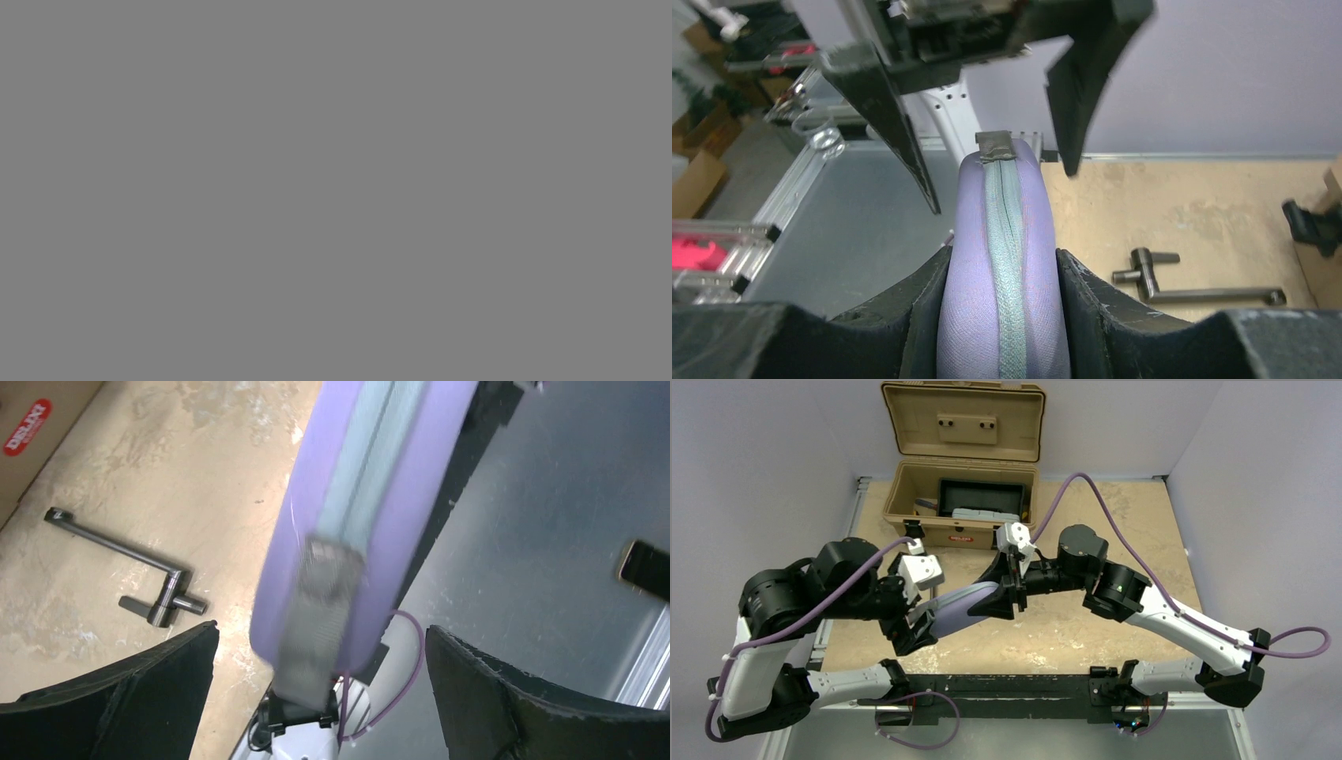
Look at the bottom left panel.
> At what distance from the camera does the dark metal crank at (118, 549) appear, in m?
Looks like 0.444 m.
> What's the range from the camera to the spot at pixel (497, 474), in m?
It's roughly 0.518 m from the lens.
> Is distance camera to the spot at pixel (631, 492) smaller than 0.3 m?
No
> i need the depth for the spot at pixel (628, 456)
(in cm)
It's roughly 54.0 cm from the lens.
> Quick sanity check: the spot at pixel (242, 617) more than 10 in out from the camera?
Yes
